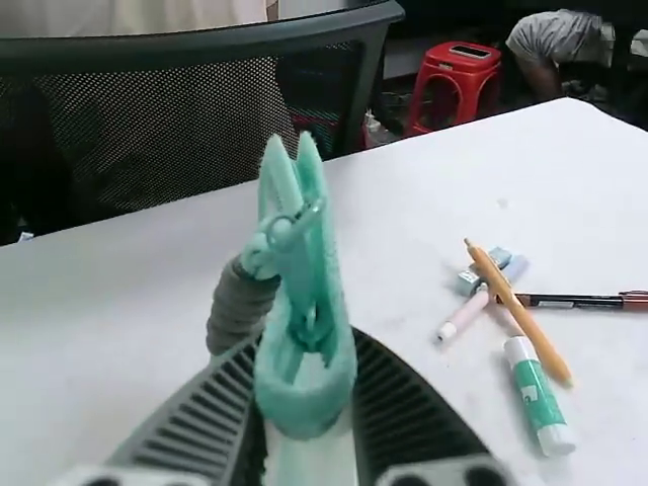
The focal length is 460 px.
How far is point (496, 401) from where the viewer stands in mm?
280

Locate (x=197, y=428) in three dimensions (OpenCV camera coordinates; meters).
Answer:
(-0.022, 0.037, 0.089)

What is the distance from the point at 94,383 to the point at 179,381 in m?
0.051

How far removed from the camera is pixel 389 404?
0.097m

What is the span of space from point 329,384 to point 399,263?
25.6 centimetres

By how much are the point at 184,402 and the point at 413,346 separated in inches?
9.19

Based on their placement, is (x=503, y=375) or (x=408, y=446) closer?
(x=408, y=446)

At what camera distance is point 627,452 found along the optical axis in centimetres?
26.1

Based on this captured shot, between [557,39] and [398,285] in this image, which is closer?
[398,285]

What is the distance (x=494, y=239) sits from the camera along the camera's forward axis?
0.370 meters

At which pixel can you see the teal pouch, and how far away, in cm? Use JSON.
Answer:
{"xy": [304, 303], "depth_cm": 12.1}

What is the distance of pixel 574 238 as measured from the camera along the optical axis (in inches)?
14.74

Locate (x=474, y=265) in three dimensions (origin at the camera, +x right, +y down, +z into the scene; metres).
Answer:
(0.122, 0.023, 0.350)

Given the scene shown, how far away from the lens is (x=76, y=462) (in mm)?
251

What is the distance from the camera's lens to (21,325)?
12.07 inches

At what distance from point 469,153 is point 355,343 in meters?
0.369

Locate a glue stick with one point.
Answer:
[538,396]

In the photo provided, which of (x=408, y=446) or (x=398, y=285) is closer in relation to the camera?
(x=408, y=446)

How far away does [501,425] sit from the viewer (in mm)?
271
